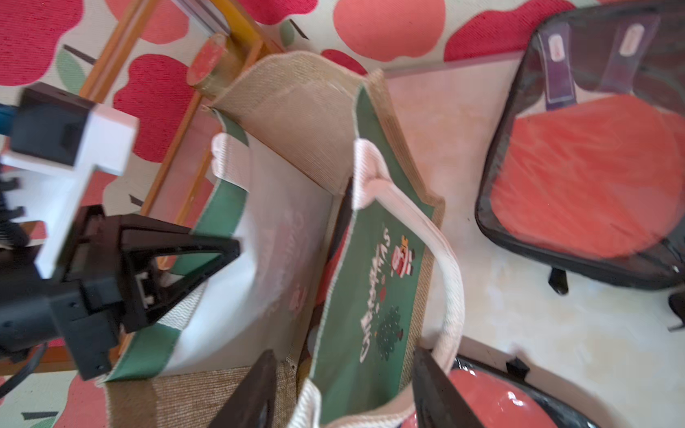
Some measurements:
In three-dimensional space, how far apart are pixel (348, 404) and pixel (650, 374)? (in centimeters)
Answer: 25.8 centimeters.
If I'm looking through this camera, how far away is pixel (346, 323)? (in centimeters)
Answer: 15.1 centimeters.
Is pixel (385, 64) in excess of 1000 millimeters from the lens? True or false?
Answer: False.
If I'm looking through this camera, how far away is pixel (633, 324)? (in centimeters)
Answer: 24.1 centimeters.
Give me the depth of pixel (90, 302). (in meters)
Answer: 0.149 meters.
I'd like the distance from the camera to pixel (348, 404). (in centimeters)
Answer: 15.7 centimeters.
